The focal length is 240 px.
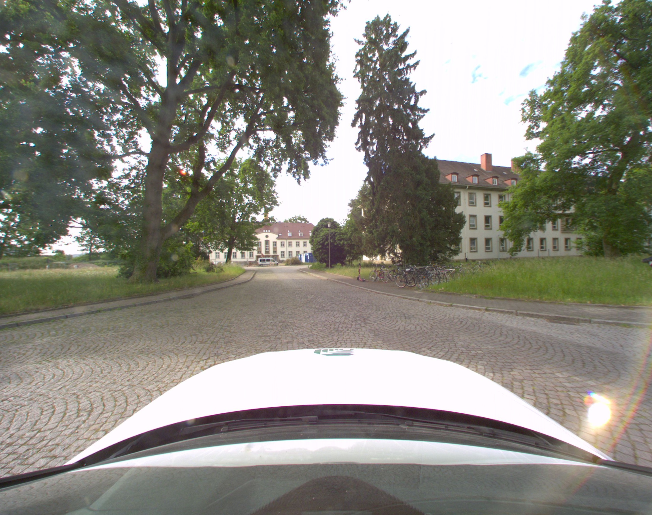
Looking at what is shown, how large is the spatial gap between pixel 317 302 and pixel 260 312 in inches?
78.4

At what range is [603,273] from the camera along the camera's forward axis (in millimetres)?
8900

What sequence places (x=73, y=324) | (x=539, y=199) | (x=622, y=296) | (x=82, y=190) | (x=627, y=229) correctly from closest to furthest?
(x=73, y=324) < (x=622, y=296) < (x=82, y=190) < (x=627, y=229) < (x=539, y=199)

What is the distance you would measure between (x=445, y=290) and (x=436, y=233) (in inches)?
561

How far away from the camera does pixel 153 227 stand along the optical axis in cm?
1434

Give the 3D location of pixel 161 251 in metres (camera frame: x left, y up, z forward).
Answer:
(10.85, 0.26, 15.64)

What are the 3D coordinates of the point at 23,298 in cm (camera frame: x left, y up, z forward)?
(1147, -155, 911)

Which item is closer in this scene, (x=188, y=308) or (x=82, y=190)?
(x=188, y=308)

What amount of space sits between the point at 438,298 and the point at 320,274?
16.6 m

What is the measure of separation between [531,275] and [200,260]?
34635 mm

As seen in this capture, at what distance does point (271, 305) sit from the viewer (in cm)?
821

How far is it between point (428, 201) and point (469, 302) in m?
17.4

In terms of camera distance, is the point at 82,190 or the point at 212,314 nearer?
the point at 212,314

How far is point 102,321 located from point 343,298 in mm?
7305

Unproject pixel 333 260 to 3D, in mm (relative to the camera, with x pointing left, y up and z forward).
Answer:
(-376, -529, 30601)

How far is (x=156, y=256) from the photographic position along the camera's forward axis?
1482 cm

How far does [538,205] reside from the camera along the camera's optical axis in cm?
2471

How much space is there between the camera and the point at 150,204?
1393 centimetres

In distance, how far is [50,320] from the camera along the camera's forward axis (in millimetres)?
7259

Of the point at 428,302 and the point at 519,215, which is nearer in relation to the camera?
the point at 428,302

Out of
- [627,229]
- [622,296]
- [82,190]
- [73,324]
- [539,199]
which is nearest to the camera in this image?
[73,324]

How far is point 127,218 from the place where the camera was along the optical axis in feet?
42.0

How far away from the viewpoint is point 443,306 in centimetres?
805
